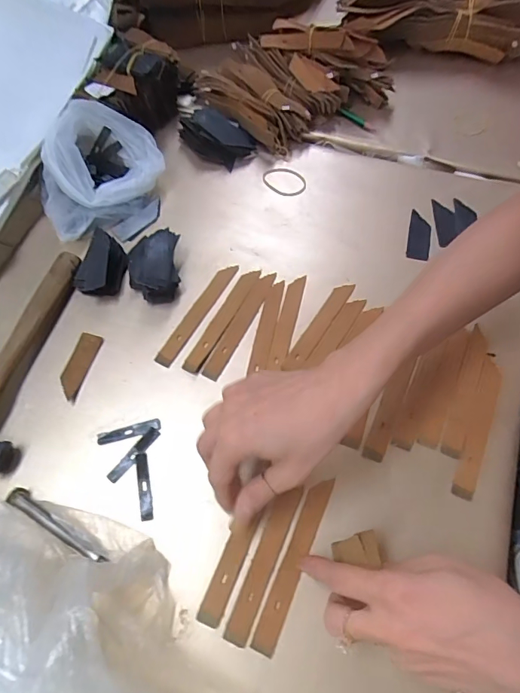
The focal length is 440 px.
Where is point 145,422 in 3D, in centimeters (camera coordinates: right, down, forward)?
(-9.9, 6.5, 37.8)

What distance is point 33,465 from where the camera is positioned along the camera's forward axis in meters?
0.37

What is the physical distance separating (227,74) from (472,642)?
1.968 feet

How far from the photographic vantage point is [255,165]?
20.69 inches

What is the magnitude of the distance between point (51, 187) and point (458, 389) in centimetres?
45.7

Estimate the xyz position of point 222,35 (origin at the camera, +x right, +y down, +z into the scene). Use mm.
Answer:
(-54, -446, 631)

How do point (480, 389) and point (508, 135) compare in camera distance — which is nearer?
point (480, 389)

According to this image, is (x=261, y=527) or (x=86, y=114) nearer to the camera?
(x=261, y=527)

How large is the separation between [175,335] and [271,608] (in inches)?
9.50

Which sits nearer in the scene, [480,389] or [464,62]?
[480,389]

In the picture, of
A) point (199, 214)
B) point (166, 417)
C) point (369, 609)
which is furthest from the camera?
point (199, 214)

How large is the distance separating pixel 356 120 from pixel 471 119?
14.0cm

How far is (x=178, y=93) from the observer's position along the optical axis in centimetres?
56.2

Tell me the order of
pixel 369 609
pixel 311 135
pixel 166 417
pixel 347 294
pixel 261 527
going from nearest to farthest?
pixel 369 609 → pixel 261 527 → pixel 166 417 → pixel 347 294 → pixel 311 135

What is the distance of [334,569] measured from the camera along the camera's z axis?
0.29m

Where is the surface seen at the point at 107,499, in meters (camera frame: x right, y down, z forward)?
(-0.122, 0.122, 0.350)

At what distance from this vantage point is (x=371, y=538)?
12.07 inches

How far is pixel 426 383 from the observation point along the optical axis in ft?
1.28

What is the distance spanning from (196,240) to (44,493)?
280 millimetres

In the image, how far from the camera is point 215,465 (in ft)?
0.98

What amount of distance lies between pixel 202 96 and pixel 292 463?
496 millimetres

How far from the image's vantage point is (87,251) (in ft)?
1.51

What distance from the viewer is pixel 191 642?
0.996ft
